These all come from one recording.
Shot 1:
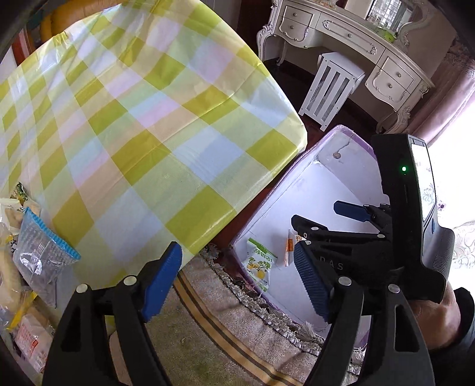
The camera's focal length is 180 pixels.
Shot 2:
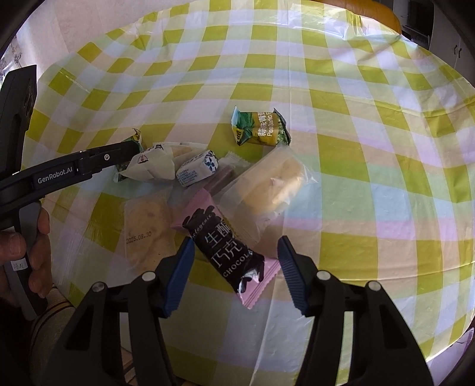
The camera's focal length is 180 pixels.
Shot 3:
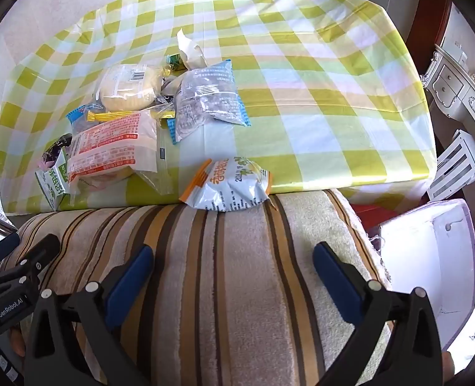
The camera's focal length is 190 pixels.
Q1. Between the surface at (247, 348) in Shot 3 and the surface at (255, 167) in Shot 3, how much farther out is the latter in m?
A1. 0.083

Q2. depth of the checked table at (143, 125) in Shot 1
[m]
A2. 0.196

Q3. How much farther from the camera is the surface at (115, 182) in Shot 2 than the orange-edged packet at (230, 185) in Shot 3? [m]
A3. 0.050

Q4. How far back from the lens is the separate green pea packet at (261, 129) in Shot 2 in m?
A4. 0.160

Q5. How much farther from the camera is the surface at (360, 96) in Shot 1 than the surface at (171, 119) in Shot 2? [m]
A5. 0.959

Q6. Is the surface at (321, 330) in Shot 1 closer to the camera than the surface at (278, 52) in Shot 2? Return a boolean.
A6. True

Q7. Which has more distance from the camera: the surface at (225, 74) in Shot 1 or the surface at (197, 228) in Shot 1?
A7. surface at (225, 74) in Shot 1

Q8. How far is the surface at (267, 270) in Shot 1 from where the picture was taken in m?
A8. 0.251

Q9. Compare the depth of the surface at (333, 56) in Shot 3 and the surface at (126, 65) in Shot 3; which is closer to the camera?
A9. surface at (126, 65) in Shot 3

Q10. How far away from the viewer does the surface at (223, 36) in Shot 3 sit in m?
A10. 0.322

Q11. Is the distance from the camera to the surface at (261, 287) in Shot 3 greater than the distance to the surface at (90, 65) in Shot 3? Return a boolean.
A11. False

